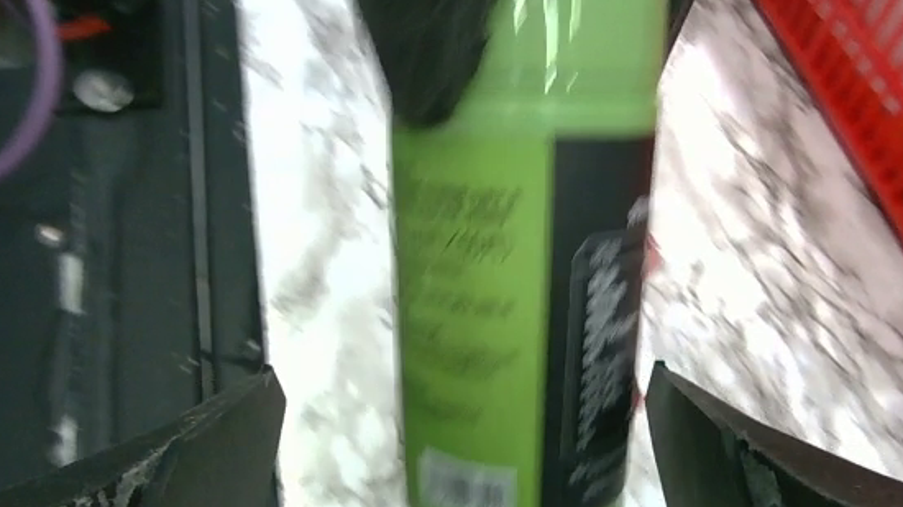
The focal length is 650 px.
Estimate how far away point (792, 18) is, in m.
0.405
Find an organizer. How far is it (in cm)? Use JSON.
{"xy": [884, 2], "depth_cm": 32.9}
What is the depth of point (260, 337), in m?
0.346
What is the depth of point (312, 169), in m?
0.386
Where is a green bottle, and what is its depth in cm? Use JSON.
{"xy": [522, 196], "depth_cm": 9.9}
